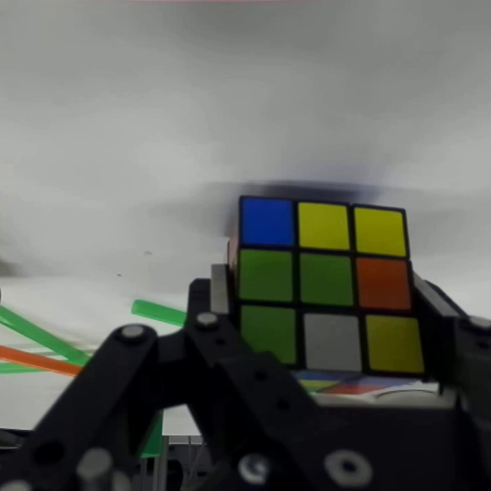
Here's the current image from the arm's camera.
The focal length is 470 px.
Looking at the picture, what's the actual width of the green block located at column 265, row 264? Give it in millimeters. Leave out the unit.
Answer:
17
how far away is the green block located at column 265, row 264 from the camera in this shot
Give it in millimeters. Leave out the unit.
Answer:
147
